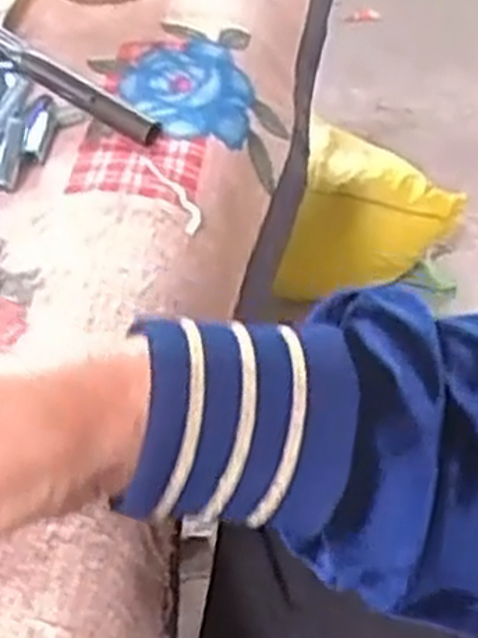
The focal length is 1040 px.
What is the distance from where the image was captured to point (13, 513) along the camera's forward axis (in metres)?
0.272

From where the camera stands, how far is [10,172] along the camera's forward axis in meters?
0.593

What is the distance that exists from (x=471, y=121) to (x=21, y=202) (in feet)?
3.828

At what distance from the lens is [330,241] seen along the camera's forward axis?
1288 millimetres

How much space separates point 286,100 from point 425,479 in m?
0.478

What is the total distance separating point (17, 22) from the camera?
74.8cm

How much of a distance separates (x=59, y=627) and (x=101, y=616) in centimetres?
1.9

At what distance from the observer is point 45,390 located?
0.275m

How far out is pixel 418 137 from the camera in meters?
1.640

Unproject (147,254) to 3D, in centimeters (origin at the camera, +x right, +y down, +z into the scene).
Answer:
(-4.6, -3.2, 52.7)

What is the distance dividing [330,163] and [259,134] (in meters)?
0.655

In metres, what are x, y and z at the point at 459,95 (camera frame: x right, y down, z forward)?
(0.348, -0.350, 1.689)

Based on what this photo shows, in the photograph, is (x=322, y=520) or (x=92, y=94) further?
(x=92, y=94)

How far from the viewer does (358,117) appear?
1.705 metres

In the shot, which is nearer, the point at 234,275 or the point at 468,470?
the point at 468,470

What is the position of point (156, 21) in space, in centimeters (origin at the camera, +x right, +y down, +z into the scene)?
(-5.7, -20.3, 74.0)

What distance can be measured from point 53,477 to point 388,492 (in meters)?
0.098

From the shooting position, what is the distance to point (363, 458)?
30.1cm

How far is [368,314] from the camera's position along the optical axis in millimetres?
315

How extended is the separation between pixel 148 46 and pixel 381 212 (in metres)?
0.633
